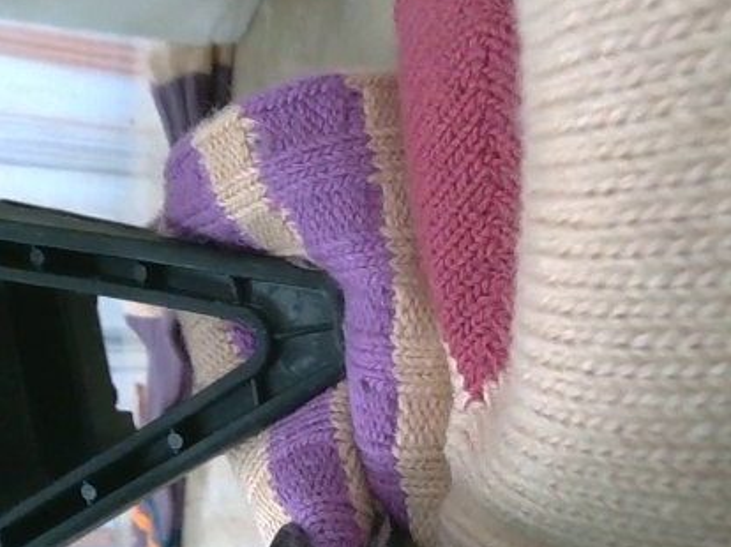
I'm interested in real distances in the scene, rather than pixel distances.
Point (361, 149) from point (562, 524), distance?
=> ~4.8 cm
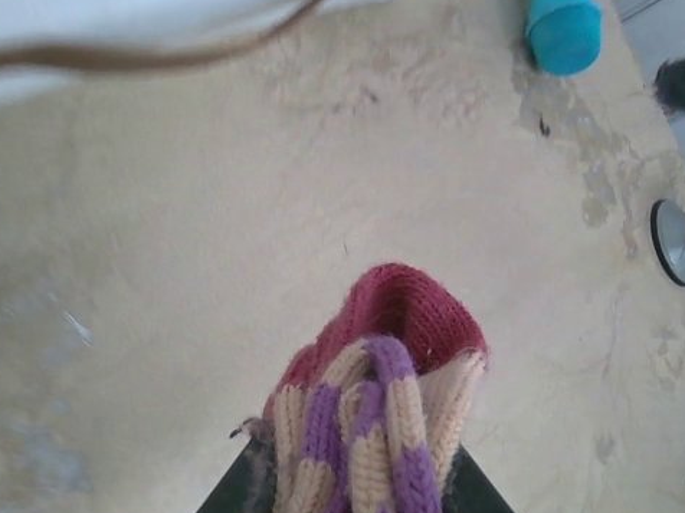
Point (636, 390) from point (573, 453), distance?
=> ~9.2 cm
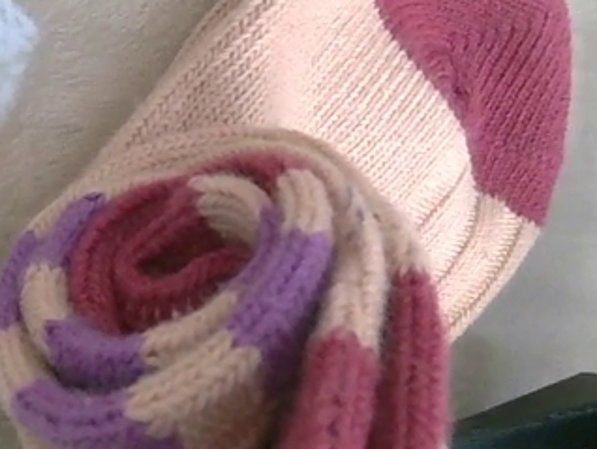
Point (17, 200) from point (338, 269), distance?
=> ~4.6 cm
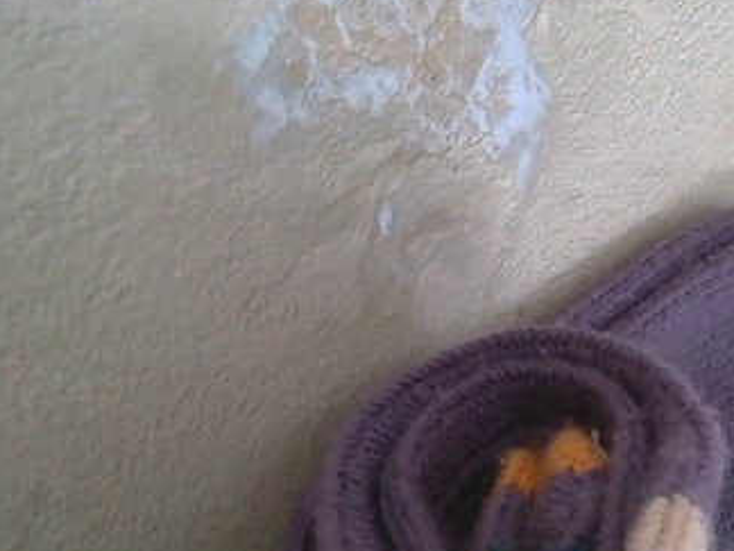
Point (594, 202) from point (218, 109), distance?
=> ~5.6 cm
